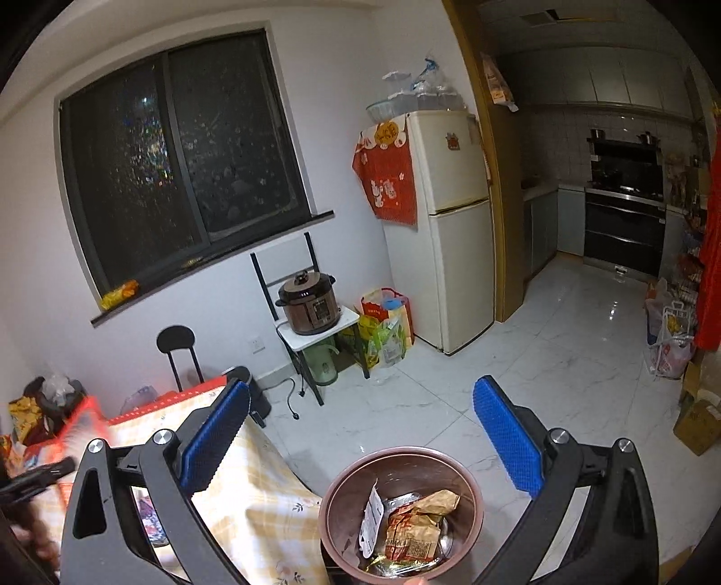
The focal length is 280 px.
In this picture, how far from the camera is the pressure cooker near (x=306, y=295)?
1.25m
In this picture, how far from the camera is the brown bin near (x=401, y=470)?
0.44m
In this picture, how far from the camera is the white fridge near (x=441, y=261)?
1.32m
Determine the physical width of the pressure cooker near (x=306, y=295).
0.26m
